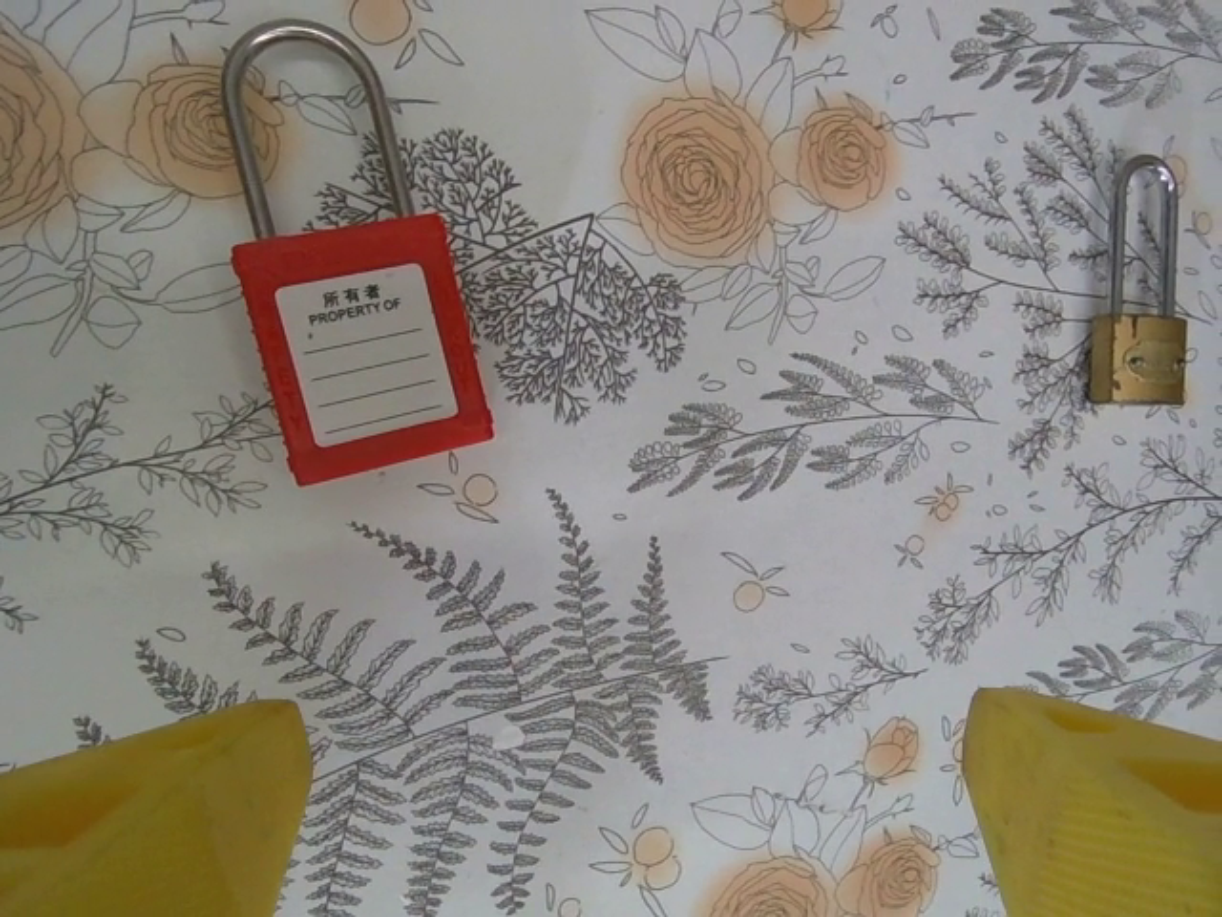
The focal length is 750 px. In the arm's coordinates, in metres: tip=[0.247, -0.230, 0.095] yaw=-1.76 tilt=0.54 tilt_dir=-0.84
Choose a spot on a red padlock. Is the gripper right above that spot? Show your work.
Red padlock: at (358, 316)
Going straight down, the gripper lands at: (508, 602)
Gap right in the image ≈ -0.031 m
Gap up in the image ≈ 0.061 m
Image right, in the arm's axes = (cos(yaw), sin(yaw)) = (cos(-1.76), sin(-1.76)) = (-0.188, -0.982)
Image up, in the arm's axes = (-sin(yaw), cos(yaw)) = (0.982, -0.188)
Move = gap right × image right + gap up × image up = -0.031 × (-0.188, -0.982) + 0.061 × (0.982, -0.188) = (0.066, 0.019) m
Target = tip + move = (0.247, -0.230) + (0.066, 0.019) = (0.313, -0.211) m
Distance to move = √(0.066² + 0.019²) = 0.069 m
Lined up (within 0.02 m)? 0.069 ≥ 0.02, so no
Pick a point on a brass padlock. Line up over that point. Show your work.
Brass padlock: at (1138, 352)
Going straight down, the gripper lands at: (508, 602)
Gap right in the image ≈ 0.180 m
Gap up in the image ≈ 0.060 m
Image right, in the arm's axes = (cos(yaw), sin(yaw)) = (cos(-1.76), sin(-1.76)) = (-0.188, -0.982)
Image up, in the arm's axes = (-sin(yaw), cos(yaw)) = (0.982, -0.188)
Move = gap right × image right + gap up × image up = 0.180 × (-0.188, -0.982) + 0.060 × (0.982, -0.188) = (0.025, -0.188) m
Target = tip + move = (0.247, -0.230) + (0.025, -0.188) = (0.272, -0.418) m
Distance to move = √(0.025² + (-0.188)²) = 0.190 m
Lined up before the move (within 0.02 m)? 0.190 ≥ 0.02, so no
